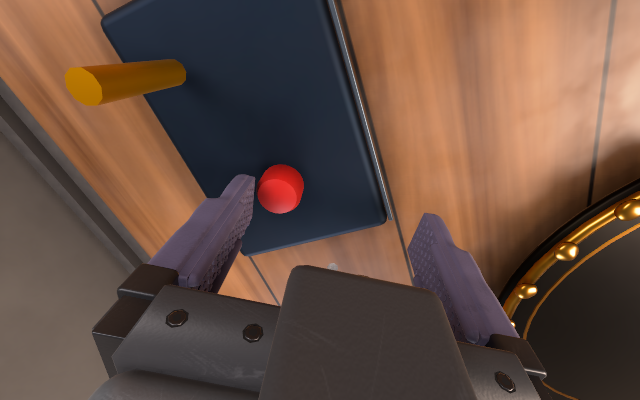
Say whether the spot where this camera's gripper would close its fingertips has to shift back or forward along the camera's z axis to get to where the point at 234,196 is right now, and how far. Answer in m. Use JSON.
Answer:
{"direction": "back", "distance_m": 0.029}

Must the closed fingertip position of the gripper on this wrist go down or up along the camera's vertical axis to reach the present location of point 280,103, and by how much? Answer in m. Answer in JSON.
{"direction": "up", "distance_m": 0.059}

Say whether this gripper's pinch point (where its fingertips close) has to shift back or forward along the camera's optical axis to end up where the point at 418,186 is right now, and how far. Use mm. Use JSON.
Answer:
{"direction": "forward", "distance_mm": 23}

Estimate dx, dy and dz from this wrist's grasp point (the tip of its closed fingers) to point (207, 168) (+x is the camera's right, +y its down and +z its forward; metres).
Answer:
(-0.077, -0.028, 0.008)

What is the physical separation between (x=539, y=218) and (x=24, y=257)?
144.1 centimetres

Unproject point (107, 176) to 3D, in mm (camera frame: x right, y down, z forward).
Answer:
(-152, -17, 196)

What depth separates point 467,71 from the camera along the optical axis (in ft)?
0.478

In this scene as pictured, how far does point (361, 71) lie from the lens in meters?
0.150

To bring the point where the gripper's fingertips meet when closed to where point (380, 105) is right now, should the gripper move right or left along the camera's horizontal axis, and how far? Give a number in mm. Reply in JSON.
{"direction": "right", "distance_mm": 26}

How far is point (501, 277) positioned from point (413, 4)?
0.657 feet

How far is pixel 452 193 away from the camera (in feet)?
0.595

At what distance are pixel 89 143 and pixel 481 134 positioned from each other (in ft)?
0.826

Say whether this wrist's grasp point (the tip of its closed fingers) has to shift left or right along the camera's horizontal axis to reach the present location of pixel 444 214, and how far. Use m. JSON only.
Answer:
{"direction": "right", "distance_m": 0.078}

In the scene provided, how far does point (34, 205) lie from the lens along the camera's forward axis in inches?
40.67

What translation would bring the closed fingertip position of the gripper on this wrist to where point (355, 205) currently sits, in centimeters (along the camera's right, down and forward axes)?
(1.4, -0.5, 1.3)

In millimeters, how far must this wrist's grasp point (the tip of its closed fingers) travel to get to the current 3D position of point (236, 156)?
67

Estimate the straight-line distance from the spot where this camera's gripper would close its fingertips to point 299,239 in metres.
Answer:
0.042

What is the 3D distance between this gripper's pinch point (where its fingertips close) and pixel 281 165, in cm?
4.2

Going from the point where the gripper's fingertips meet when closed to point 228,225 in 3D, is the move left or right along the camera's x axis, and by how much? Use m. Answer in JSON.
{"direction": "left", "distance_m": 0.046}

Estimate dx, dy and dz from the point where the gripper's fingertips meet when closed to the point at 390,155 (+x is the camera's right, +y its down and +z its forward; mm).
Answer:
(36, -37, 14)
